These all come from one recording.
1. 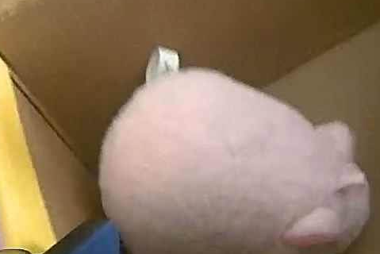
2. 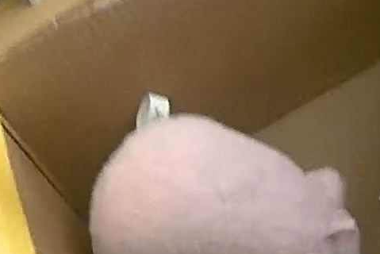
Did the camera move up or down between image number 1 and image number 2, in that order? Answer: Up.
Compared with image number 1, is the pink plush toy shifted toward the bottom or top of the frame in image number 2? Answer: Bottom.
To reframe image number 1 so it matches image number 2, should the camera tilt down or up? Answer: Up.
